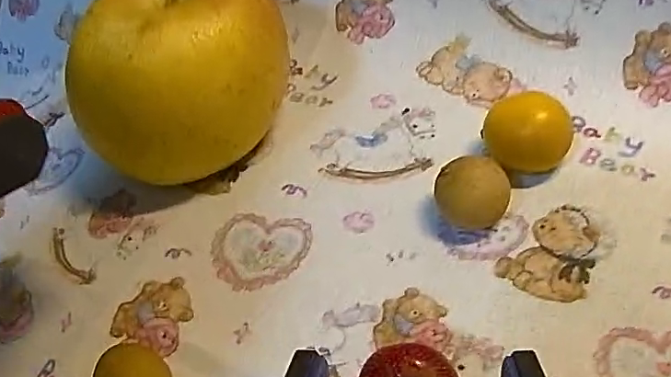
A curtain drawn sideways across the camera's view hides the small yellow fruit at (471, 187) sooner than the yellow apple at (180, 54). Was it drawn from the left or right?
right
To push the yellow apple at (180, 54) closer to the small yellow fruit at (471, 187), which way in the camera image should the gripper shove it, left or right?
right
